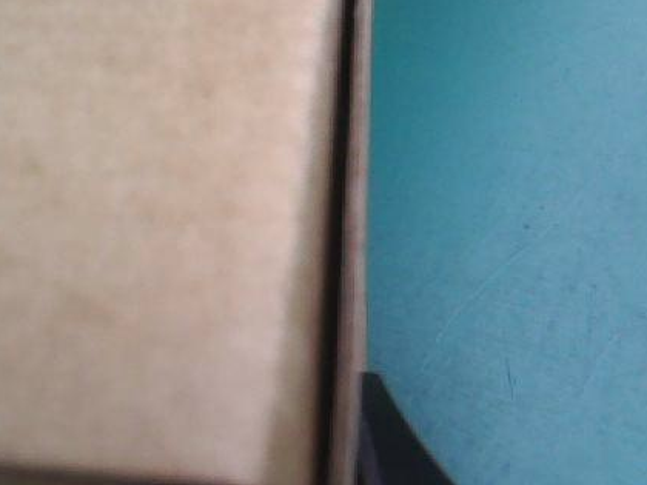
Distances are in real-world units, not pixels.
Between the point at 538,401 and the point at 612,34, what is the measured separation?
0.502ft

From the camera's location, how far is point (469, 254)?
0.276m

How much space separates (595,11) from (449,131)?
0.266 ft

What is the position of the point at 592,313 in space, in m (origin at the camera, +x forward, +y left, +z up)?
(0.260, -0.091, -0.024)

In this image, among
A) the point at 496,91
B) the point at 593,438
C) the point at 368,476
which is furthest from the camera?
the point at 496,91

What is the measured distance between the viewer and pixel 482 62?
311mm

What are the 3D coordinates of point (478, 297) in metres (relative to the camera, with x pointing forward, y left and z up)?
(0.268, -0.054, -0.019)

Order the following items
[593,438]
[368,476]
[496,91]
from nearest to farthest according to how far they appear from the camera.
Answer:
[368,476] → [593,438] → [496,91]

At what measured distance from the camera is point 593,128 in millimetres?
290

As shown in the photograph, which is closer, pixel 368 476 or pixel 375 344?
pixel 368 476

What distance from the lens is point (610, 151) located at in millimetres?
285

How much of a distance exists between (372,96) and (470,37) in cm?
4.9

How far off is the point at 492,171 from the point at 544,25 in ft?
0.239

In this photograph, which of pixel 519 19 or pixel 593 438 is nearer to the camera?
pixel 593 438

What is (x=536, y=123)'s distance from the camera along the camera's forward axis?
0.295 metres

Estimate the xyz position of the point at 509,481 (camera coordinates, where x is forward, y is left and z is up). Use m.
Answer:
(0.241, -0.058, -0.074)

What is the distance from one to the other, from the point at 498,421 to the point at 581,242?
0.233 ft

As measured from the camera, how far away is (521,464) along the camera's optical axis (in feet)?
0.796

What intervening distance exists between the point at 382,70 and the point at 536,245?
0.099m

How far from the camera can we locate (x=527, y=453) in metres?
0.244

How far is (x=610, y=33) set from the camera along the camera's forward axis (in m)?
0.307

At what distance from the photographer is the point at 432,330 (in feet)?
0.872
